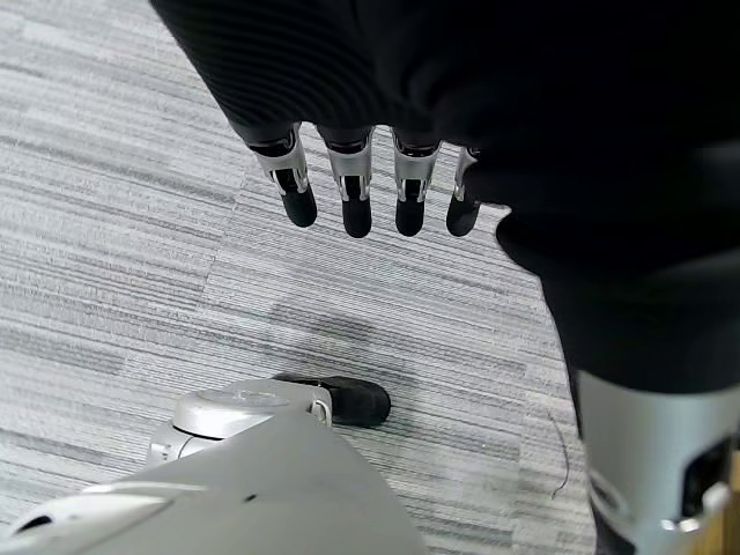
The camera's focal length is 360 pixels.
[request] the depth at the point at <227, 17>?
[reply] Approx. 6.5 centimeters
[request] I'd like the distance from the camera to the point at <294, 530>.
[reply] Approx. 11.1 centimeters
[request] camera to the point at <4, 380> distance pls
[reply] Approx. 50.0 centimeters
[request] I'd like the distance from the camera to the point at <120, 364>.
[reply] Approx. 52.2 centimeters
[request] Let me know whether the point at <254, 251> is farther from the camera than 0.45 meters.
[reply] Yes
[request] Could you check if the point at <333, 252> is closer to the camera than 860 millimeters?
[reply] Yes
